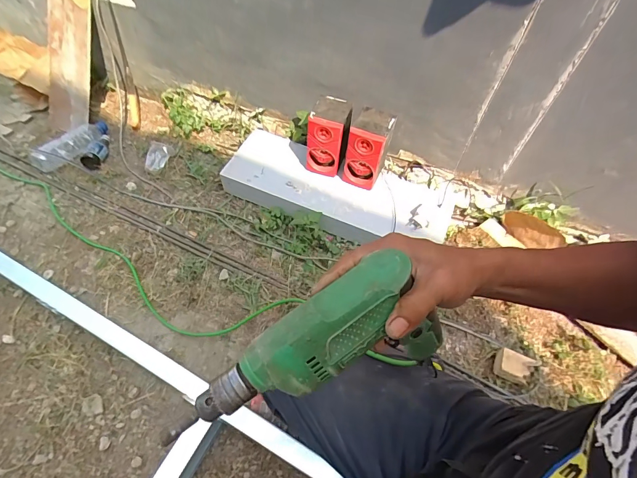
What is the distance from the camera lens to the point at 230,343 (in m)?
0.789

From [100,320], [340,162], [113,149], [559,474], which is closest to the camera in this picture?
[559,474]

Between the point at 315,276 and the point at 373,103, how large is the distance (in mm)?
442

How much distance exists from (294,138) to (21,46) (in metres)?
1.075

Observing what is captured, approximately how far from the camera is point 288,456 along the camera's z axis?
620 mm

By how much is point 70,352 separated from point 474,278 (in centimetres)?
82.2

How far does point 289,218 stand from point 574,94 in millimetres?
673

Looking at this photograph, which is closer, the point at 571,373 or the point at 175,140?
the point at 571,373

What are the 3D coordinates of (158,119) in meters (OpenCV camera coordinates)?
(-0.529, -0.393, 1.184)

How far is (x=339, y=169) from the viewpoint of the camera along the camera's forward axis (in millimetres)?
927

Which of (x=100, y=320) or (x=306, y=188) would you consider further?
(x=306, y=188)

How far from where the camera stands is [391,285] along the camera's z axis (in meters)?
0.299

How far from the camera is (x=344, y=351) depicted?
0.995 feet

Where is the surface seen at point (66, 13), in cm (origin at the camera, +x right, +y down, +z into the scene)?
(-71.9, -64.3, 102.3)

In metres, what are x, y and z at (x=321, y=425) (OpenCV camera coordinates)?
(0.004, 0.260, 0.502)

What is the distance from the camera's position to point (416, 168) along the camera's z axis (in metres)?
0.986

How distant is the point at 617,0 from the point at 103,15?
119.5 cm

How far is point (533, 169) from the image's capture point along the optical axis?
2.798 feet

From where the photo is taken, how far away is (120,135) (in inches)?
44.36

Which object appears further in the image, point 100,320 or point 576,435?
point 100,320

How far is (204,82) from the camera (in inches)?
43.04

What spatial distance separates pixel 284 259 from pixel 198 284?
212mm

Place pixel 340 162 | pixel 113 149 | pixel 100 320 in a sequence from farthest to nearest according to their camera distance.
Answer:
1. pixel 113 149
2. pixel 340 162
3. pixel 100 320
